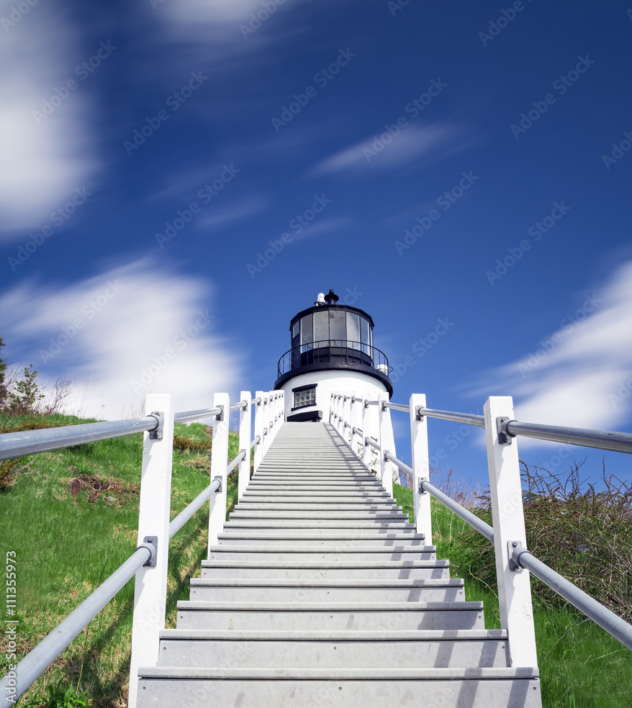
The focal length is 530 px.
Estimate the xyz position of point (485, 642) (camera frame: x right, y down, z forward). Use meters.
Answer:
(0.81, 1.37, 2.52)

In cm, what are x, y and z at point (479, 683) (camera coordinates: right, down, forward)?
(71, 144, 231)

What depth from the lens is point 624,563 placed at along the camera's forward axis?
368cm

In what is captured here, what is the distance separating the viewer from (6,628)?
2.85 metres

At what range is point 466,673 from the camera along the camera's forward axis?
7.61 feet

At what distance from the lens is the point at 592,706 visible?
267cm

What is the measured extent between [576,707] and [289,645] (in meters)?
1.46

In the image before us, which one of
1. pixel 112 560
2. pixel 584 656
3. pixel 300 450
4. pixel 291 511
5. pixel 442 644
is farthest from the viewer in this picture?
pixel 300 450

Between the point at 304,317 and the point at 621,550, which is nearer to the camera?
the point at 621,550

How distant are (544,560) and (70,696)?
3485 mm

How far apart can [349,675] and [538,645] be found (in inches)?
64.1

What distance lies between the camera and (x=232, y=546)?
3.85 meters

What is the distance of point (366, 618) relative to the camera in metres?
2.91

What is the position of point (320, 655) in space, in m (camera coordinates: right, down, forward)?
(0.02, 1.47, 2.57)

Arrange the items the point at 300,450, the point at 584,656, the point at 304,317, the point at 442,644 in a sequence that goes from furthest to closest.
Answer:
the point at 304,317, the point at 300,450, the point at 584,656, the point at 442,644

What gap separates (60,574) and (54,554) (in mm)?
306

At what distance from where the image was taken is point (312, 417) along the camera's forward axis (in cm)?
1834

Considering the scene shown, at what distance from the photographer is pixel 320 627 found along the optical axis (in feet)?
9.43

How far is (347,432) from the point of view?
1051 centimetres

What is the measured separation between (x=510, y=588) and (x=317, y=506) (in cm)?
265

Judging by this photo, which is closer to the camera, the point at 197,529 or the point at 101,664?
the point at 101,664

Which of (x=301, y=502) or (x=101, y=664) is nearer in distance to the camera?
(x=101, y=664)

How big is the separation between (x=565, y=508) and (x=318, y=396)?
44.4 feet
